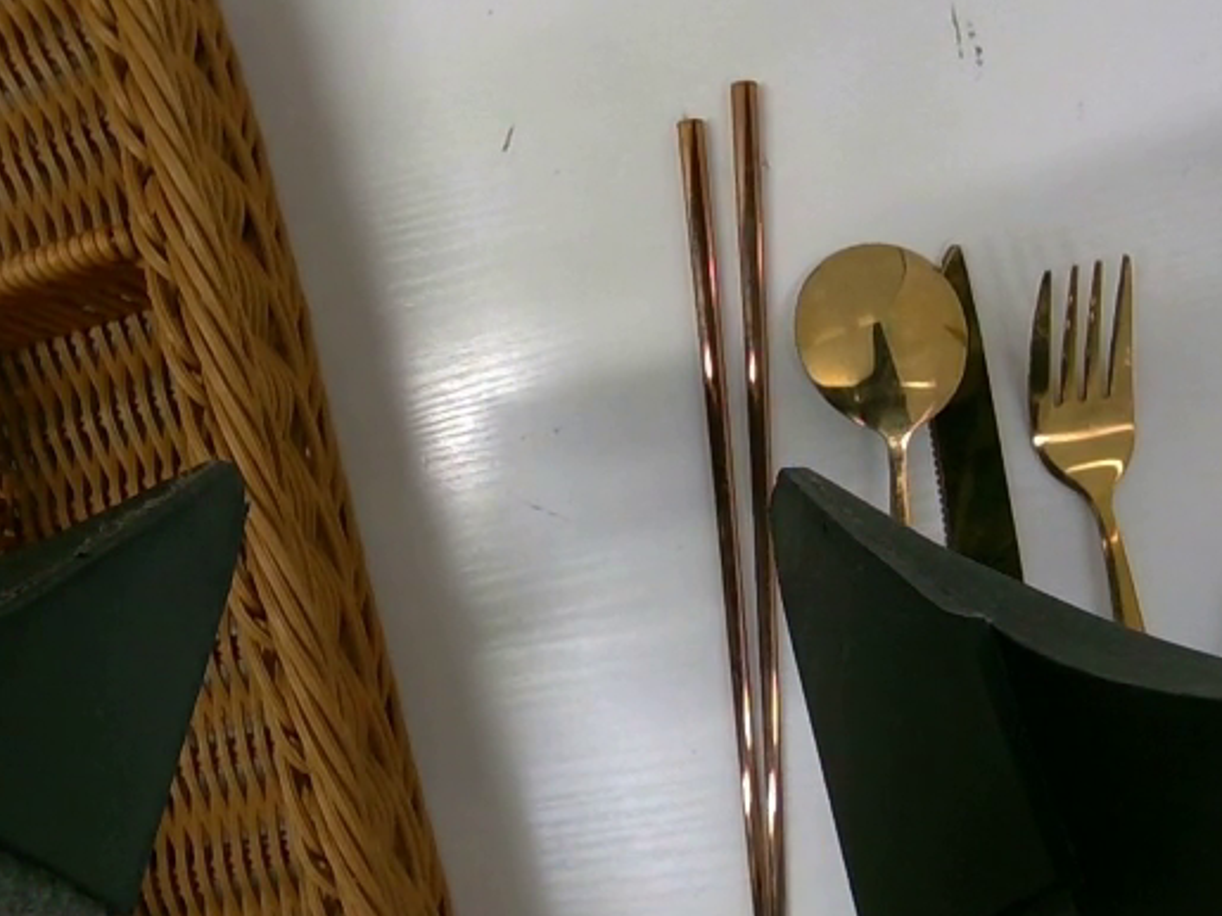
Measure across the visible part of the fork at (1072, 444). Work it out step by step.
Physical size ≈ 2.2 cm
Edges: (1036, 446), (1135, 442)
Apparent size = sqrt((1135 - 1036)^2 + (446 - 442)^2) = 99 px
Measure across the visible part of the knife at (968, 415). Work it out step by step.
Physical size ≈ 1.5 cm
Edges: (932, 422), (995, 411)
Apparent size = sqrt((995 - 932)^2 + (422 - 411)^2) = 64 px
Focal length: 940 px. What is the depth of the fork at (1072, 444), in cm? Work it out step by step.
Distance = focal length * physical size / apparent size = 940 * 2.2 / 99 = 20.9 cm
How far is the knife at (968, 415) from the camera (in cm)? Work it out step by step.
Distance = focal length * physical size / apparent size = 940 * 1.5 / 64 = 22.0 cm
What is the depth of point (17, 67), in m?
0.258
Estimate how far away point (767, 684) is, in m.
0.237
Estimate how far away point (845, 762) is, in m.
0.114
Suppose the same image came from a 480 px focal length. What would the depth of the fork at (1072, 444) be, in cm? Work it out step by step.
Distance = focal length * physical size / apparent size = 480 * 2.2 / 99 = 10.7 cm
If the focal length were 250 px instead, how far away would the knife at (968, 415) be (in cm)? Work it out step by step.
Distance = focal length * physical size / apparent size = 250 * 1.5 / 64 = 5.9 cm
